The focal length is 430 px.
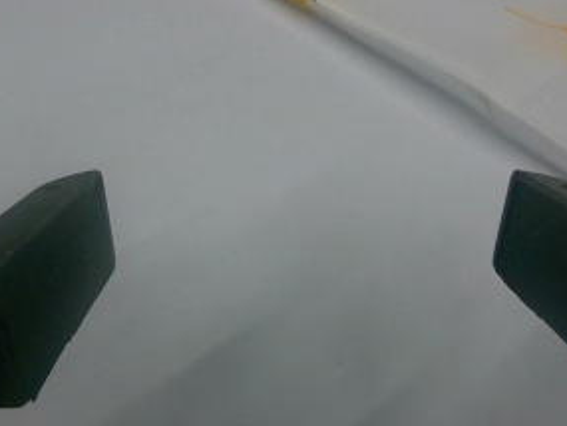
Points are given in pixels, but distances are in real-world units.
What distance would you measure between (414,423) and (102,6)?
10.20 inches

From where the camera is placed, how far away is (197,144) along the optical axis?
175mm

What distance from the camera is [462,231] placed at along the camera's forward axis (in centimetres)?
14.7

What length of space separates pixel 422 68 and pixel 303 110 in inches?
2.34

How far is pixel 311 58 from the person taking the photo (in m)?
0.210

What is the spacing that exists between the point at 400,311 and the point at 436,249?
27mm

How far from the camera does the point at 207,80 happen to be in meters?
0.201

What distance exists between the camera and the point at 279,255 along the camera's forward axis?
14.2 centimetres

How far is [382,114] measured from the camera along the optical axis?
7.25 inches

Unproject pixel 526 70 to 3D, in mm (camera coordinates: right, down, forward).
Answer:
(110, -64, 194)

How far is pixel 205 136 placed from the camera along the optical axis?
0.582 feet

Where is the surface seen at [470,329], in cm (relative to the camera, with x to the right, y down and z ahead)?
(5.4, 3.4, 12.6)

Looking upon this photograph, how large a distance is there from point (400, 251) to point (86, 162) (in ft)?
0.409

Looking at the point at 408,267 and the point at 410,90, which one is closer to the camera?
the point at 408,267

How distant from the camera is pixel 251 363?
0.397 ft

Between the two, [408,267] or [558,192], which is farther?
[408,267]

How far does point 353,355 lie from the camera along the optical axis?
122mm

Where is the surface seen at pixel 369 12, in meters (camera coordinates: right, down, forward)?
(0.044, -0.104, 0.222)

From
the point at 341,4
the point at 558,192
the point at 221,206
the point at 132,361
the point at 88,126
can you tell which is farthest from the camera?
the point at 341,4

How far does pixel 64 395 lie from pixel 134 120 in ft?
0.365

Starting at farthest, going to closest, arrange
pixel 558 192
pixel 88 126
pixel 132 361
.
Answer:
pixel 88 126 → pixel 132 361 → pixel 558 192

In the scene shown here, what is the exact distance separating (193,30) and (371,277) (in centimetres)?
16.7

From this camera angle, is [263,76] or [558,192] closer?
[558,192]
